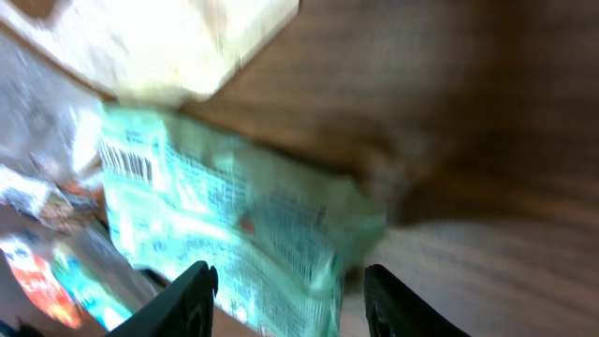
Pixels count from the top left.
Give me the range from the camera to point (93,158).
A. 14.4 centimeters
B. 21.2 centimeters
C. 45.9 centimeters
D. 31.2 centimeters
A
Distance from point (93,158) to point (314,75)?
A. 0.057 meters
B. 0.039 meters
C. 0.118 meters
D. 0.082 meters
C
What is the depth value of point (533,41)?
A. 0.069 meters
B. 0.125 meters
A
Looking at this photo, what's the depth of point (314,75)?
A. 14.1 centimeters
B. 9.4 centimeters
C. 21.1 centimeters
B
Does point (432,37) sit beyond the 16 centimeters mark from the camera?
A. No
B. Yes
A
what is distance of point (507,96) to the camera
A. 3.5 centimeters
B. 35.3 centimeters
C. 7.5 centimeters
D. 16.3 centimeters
C
